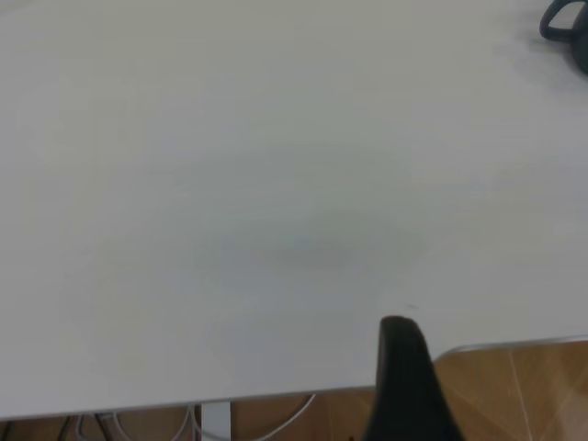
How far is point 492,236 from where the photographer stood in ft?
1.620

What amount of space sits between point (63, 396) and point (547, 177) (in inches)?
17.85

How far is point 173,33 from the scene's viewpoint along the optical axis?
1.996 feet

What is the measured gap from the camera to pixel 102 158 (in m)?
0.543

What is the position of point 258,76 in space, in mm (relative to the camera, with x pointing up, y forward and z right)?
(155, 579, -43)

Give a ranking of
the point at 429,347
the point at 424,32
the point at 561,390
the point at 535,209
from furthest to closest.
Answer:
the point at 561,390 > the point at 424,32 > the point at 535,209 > the point at 429,347

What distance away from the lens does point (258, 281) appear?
19.03 inches

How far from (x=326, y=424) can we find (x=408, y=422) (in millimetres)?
1261

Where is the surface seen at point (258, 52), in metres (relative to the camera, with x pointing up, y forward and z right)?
(0.183, 0.593, -0.044)

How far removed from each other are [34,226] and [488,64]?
0.465 m

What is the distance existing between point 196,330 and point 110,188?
0.538ft

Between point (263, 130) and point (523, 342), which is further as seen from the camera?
point (263, 130)

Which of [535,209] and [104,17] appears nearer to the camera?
[535,209]

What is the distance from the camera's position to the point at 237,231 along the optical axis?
505mm

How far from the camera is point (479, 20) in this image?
600 mm

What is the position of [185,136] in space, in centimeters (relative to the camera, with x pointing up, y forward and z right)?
(8.9, 55.1, -11.3)

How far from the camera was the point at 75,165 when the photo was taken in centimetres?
54.1

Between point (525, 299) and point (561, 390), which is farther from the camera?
point (561, 390)

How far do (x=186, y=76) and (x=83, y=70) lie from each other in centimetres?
11.0

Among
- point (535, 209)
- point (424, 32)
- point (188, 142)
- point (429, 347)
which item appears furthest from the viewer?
point (424, 32)

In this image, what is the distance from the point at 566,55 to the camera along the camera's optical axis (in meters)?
0.577

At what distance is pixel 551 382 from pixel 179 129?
1.123m

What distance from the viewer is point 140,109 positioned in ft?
1.860
